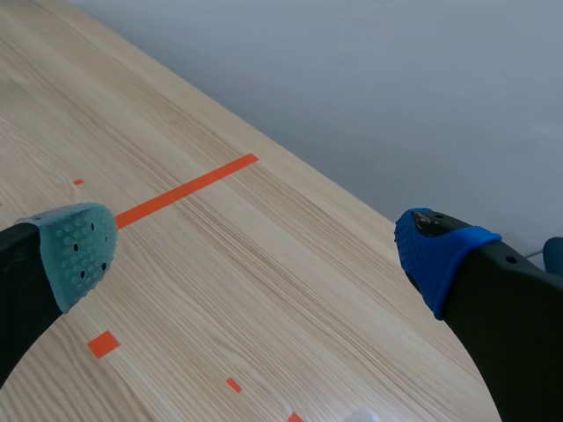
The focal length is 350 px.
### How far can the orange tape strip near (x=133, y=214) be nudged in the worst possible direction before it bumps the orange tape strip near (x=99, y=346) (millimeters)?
About 128 mm.

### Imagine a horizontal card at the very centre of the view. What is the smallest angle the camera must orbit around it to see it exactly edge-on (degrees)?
About 43°.

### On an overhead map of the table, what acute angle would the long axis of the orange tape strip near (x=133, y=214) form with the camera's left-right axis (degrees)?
About 50°.

